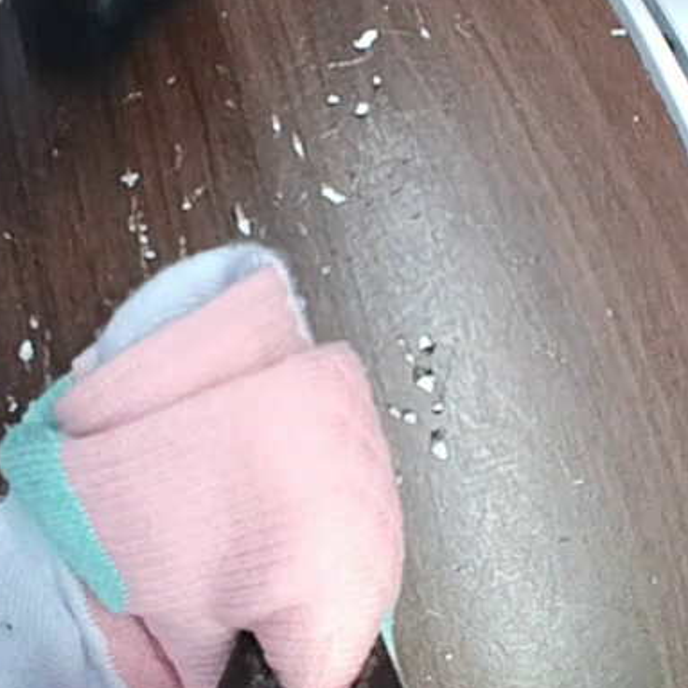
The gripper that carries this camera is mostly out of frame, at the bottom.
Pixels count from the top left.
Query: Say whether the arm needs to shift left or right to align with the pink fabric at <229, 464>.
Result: left
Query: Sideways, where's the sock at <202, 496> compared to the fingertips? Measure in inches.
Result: left: 0.6 inches
